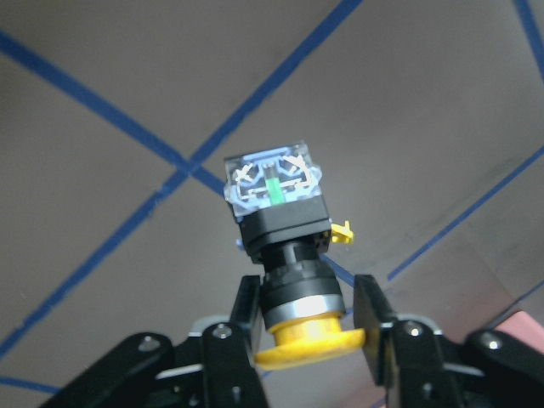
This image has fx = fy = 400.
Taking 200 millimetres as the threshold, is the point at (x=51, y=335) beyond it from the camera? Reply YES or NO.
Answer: YES
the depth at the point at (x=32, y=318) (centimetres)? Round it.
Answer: 28 centimetres
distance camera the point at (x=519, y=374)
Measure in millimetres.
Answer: 92 millimetres
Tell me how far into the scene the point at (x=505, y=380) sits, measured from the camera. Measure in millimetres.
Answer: 92 millimetres
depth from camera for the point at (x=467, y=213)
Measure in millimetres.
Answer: 380 millimetres
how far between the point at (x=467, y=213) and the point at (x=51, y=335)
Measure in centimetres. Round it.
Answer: 37 centimetres
